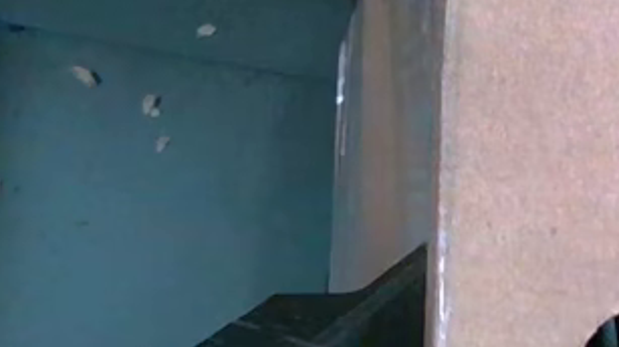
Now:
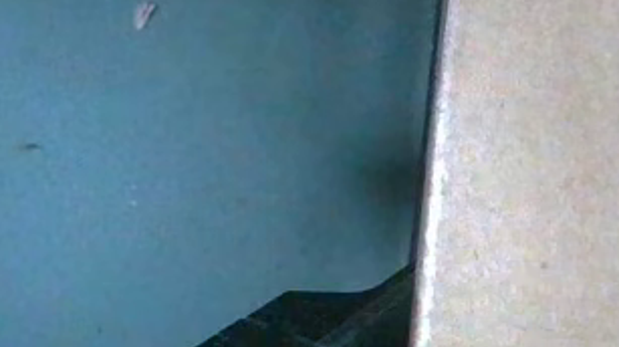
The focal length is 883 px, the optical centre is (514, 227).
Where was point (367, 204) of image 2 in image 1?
[298, 269]
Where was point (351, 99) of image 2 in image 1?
[291, 200]
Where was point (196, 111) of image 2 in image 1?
[191, 204]
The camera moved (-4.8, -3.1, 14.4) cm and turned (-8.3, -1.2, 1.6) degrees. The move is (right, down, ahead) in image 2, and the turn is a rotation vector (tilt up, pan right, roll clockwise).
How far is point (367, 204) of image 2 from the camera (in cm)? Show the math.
Same point in image 1: (298, 269)
Lens distortion: small
With the camera's turn undone = (298, 269) rotated by (8.3, 1.2, -1.6) degrees = (316, 147)
Shift in y = 147 - 204 = -57 px
Pixels from centre = 147 - 227 = -80 px
Depth = (focal length × move down - pixels from centre × move ahead) / shift = (883 × (-3.1) - (-80) × 14.4) / (-57) = (-2737.3 - (-1152)) / (-57) = -1585.3 / (-57) = 27.8 cm
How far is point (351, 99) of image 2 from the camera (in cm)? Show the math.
Same point in image 1: (291, 200)
Lens distortion: small
With the camera's turn undone = (291, 200) rotated by (8.3, 1.2, -1.6) degrees = (305, 77)
Shift in x = 305 - 351 = -46 px
Pixels from centre = 305 - 514 = -209 px
Depth = (focal length × move right - pixels from centre × move ahead) / shift = (883 × (-4.8) - (-209) × 14.4) / (-46) = (-4238.4 - (-3009.6)) / (-46) = -1228.8 / (-46) = 26.7 cm
